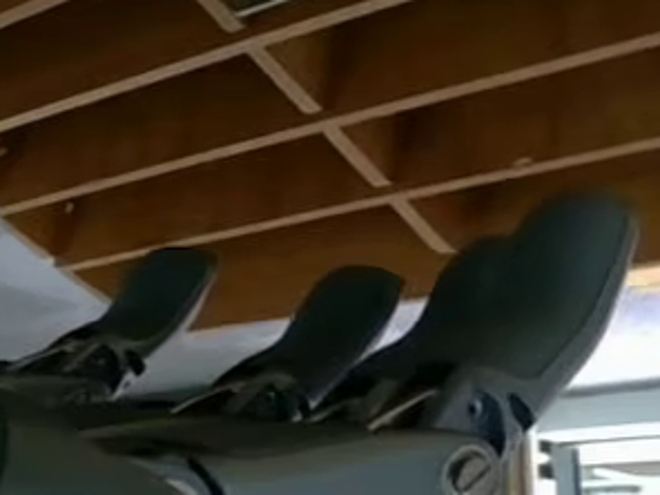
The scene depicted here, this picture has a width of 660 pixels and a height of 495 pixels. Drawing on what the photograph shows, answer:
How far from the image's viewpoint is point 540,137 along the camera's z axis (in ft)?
0.798

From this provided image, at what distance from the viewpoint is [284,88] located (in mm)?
238

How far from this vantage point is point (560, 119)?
243 millimetres

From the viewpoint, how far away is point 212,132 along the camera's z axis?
261 mm

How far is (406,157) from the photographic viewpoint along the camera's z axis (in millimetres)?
258

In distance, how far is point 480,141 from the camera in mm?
251

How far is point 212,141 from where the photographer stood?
260 millimetres

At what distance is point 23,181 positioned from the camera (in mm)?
289

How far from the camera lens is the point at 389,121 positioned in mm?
258
